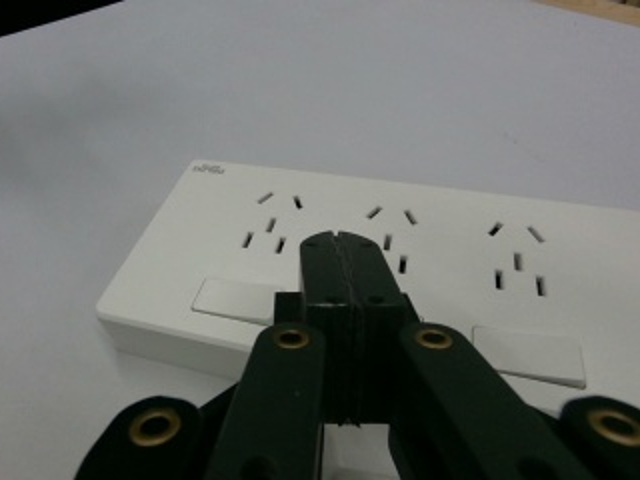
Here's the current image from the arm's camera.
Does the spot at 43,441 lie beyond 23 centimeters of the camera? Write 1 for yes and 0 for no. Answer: 0
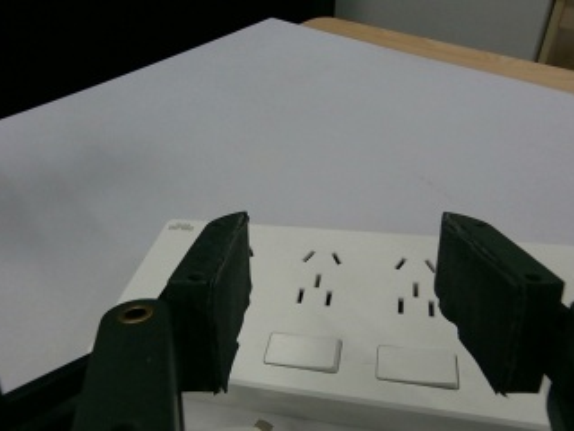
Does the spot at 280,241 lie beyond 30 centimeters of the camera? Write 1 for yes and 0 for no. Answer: 0
